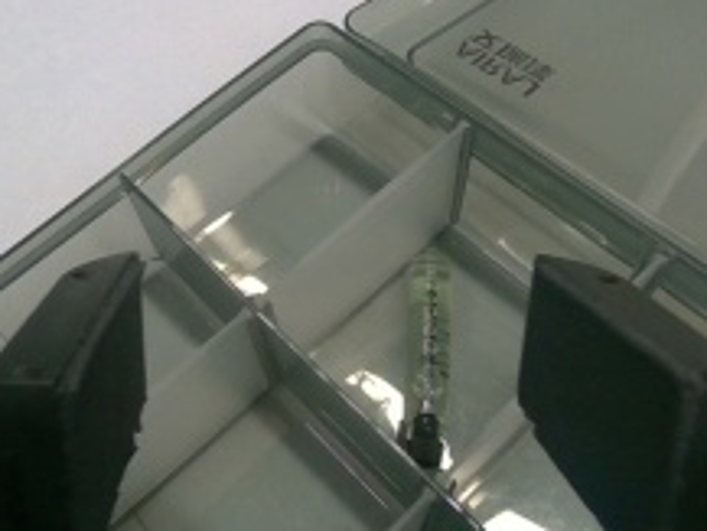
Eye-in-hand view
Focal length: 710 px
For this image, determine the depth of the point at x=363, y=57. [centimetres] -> around 17.4 centimeters
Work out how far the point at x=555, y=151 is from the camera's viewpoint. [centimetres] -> around 20.4 centimeters
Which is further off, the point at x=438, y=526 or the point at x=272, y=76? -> the point at x=272, y=76
